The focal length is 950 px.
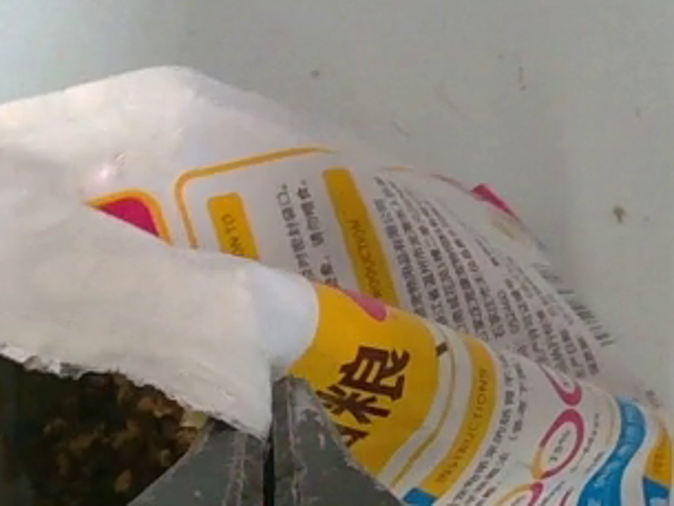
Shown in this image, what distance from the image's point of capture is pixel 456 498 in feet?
0.60

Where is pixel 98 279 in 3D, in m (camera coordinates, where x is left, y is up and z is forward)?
(0.035, -0.004, 0.137)

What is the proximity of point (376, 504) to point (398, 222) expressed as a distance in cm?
10.6

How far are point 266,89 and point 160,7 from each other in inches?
3.48

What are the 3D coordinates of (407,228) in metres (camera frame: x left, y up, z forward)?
(-0.014, 0.005, 0.195)

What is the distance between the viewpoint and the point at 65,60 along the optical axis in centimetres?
53.2

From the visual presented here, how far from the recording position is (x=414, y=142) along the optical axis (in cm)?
48.5

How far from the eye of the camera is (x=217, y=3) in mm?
536

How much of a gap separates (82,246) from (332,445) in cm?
5.2

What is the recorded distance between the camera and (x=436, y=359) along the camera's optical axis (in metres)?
0.17

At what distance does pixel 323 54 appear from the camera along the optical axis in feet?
1.68

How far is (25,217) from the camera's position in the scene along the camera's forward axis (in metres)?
0.14

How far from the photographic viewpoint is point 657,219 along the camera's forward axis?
0.45 metres

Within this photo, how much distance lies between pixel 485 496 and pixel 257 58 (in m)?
0.37

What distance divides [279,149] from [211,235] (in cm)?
3.2

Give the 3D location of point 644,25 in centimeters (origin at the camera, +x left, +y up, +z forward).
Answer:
(-15.5, 11.5, 49.8)

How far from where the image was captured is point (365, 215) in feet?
0.63
